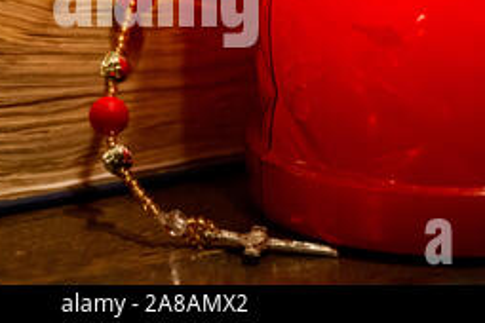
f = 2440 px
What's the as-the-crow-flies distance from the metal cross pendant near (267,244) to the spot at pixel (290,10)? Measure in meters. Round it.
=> About 0.05 m
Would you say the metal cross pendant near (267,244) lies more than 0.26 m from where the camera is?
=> Yep
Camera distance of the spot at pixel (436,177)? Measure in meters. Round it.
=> About 0.49 m
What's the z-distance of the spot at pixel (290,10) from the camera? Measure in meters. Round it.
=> About 0.49 m
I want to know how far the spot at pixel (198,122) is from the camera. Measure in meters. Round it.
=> About 0.54 m
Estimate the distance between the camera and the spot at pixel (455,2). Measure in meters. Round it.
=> About 0.47 m
